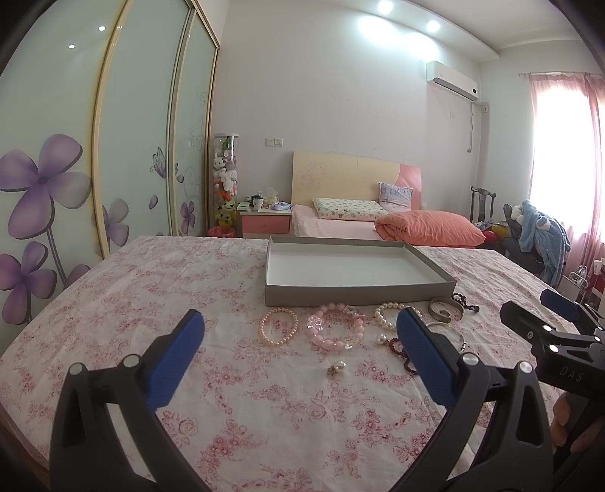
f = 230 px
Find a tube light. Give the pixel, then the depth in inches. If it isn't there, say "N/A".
N/A
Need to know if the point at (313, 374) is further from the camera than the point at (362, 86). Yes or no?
no
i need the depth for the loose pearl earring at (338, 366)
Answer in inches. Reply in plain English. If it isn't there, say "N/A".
The depth is 8.4 inches.
